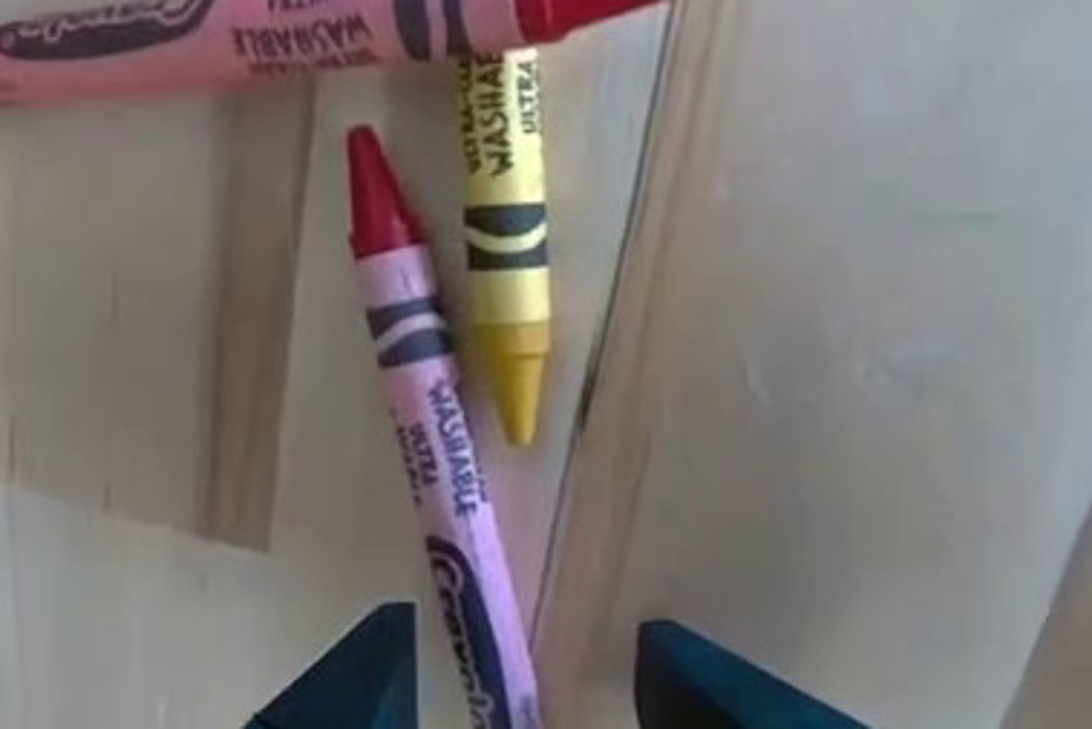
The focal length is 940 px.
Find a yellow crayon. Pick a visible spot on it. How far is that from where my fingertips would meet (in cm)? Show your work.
Where the fingertips would meet: pixel (554, 650), depth: about 10.9 cm
Yellow crayon: pixel (499, 82), depth: about 8.3 cm
Forward = object depth - fingertip depth = 8.3 - 10.9 = -2.6 cm
Right of the fingertips: about -0.7 cm
Down from the fingertips: about -5.5 cm
Distance = sqrt(forward^2 + right^2 + down^2) = sqrt((-2.6)^2 + (-0.7)^2 + (-5.5)^2) = 6.1 cm
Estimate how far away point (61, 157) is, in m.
0.102
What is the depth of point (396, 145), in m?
0.091
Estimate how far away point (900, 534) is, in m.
0.088
